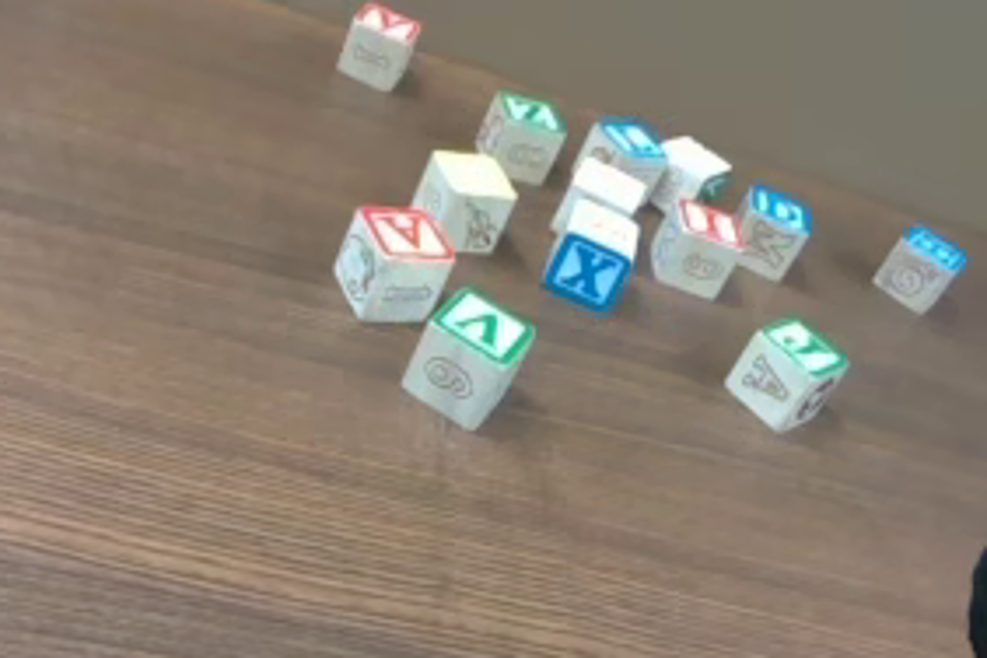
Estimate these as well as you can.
- For moving the green-faced cube at pixel [792, 365] to the red-faced cube at pixel [701, 236], state the direction in the image: up or down.
= up
- Should the green-faced cube at pixel [792, 365] go left or right if it is to be horizontally centred in this photo?
= left
- If the camera stays put, does the red-faced cube at pixel [701, 236] need to go right or left to end up horizontally centred?
= left
- Is the green-faced cube at pixel [792, 365] more than 7cm in width?
= No.
- Looking at the gripper camera image, is the red-faced cube at pixel [701, 236] narrower than 1.6cm?
= No.
